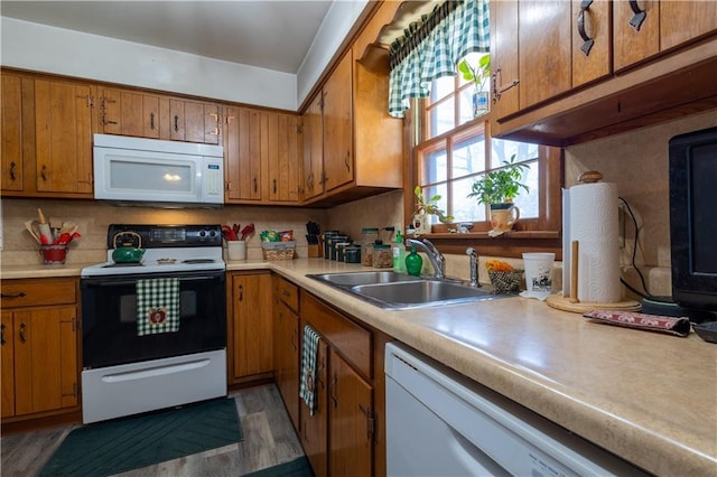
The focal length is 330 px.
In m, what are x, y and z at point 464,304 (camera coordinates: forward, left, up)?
(0.97, -0.32, -0.20)

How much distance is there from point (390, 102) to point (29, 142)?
2.42 metres

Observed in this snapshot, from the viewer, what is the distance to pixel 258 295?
2439 millimetres

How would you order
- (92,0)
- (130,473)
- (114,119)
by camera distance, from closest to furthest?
(130,473) → (92,0) → (114,119)

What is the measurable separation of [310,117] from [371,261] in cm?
135

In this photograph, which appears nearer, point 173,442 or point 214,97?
point 173,442

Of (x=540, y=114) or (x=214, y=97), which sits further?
(x=214, y=97)

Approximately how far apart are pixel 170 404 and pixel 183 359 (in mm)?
280

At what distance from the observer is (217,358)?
2242 mm

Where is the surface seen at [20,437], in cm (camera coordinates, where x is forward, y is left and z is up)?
(189, 196, -115)

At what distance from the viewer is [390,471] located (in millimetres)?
802

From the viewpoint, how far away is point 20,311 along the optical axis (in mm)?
1904

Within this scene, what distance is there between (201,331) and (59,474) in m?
0.89

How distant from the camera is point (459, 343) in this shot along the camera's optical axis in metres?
0.61

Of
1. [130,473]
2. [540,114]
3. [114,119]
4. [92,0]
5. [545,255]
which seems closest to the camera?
[540,114]

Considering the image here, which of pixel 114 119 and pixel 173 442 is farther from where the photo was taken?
pixel 114 119

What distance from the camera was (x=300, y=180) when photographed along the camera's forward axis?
296 cm

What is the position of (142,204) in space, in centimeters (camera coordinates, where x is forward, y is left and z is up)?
(253, 167, 26)

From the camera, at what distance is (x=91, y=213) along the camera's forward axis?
2551 mm

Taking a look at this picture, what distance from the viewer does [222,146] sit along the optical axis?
2674mm

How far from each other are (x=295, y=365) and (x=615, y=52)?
1.74 meters

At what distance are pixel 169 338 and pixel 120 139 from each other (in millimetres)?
1454

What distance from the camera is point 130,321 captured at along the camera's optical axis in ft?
6.65
